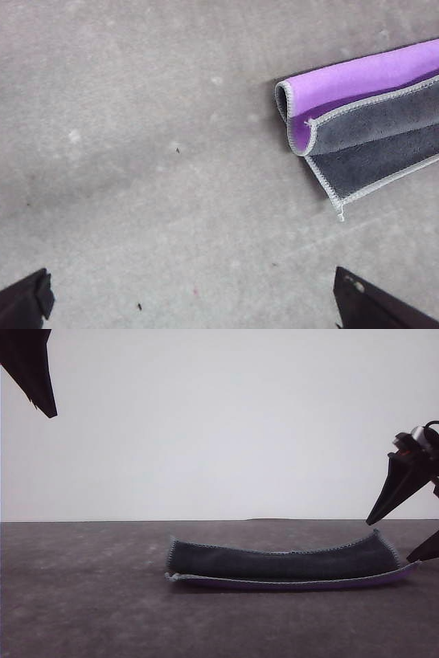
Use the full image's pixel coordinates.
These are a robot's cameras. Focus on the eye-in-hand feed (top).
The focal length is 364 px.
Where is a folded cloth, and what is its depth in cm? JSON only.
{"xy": [367, 120], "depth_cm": 30.0}
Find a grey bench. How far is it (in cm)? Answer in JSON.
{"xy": [125, 161], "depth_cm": 28.7}
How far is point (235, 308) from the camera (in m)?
0.29
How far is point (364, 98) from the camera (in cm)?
32.2
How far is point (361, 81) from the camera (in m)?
0.32
